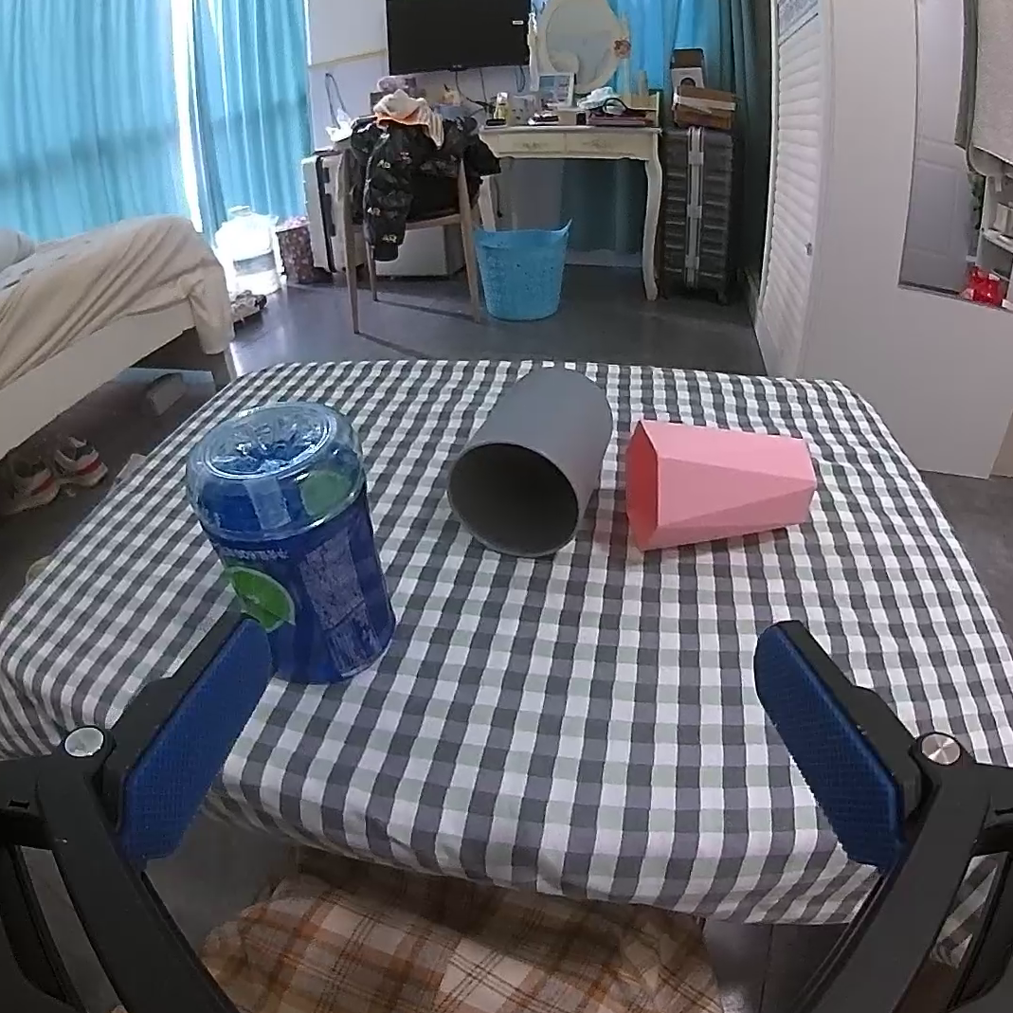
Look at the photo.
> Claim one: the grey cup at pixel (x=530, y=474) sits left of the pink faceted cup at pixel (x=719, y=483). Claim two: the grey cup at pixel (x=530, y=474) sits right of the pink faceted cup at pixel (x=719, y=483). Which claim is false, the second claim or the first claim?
the second claim
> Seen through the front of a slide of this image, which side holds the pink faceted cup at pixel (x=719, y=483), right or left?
right
